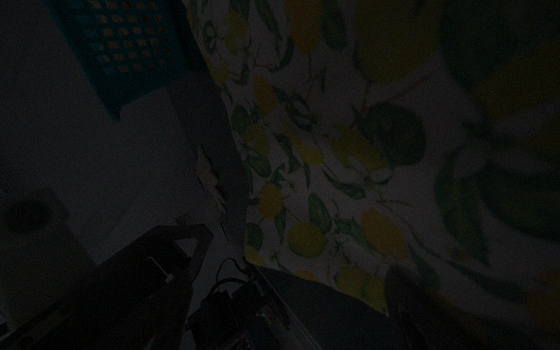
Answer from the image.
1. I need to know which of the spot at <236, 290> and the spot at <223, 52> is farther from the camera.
Given the spot at <236, 290> and the spot at <223, 52>, the farther one from the lens is the spot at <236, 290>.
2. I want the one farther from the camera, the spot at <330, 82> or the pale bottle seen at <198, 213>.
Of the spot at <330, 82> and the pale bottle seen at <198, 213>, the camera is farther from the pale bottle seen at <198, 213>.
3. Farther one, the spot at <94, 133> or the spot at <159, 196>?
Between the spot at <94, 133> and the spot at <159, 196>, the greater distance from the camera belongs to the spot at <159, 196>.
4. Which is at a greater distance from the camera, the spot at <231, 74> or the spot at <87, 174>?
Between the spot at <231, 74> and the spot at <87, 174>, the more distant from the lens is the spot at <87, 174>.
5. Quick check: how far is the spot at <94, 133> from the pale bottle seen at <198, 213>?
The direct distance between the spot at <94, 133> and the pale bottle seen at <198, 213> works out to 32.9 centimetres.
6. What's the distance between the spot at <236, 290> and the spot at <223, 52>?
The Euclidean distance from the spot at <236, 290> to the spot at <223, 52> measures 43.6 centimetres.
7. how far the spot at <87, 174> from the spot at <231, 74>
Taking depth into account, the spot at <87, 174> and the spot at <231, 74> are 62.0 centimetres apart.
